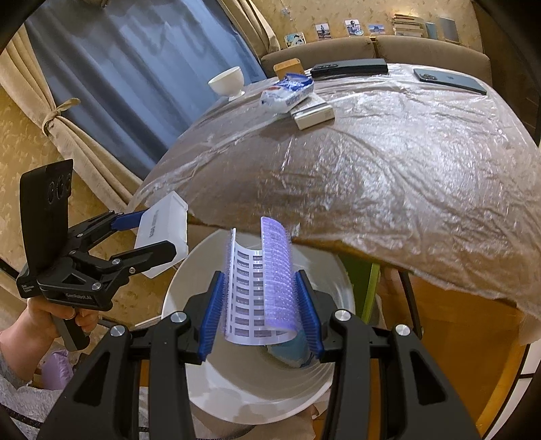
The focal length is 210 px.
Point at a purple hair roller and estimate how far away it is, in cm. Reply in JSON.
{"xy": [267, 288], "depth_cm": 9.7}
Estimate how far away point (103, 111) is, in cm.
61.8
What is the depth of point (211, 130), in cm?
36.9
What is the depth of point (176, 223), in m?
0.17
